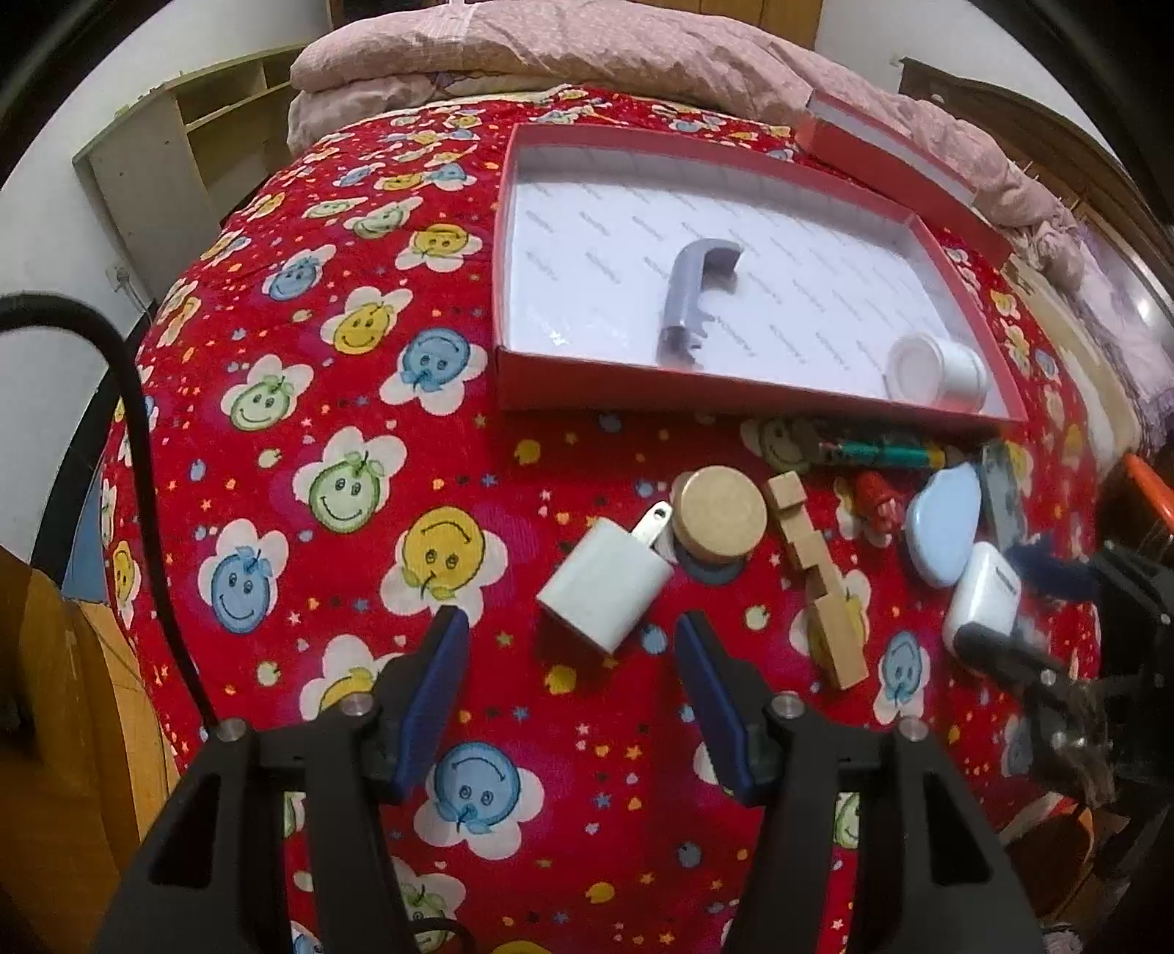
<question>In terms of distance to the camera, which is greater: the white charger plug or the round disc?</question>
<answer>The round disc.</answer>
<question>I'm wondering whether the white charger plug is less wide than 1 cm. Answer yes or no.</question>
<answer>No.</answer>
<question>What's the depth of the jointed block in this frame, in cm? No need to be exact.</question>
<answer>Around 13 cm.</answer>
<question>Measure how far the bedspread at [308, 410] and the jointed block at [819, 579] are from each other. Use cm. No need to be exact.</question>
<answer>Around 19 cm.</answer>
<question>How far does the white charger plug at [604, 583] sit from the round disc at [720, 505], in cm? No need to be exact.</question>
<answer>Around 5 cm.</answer>
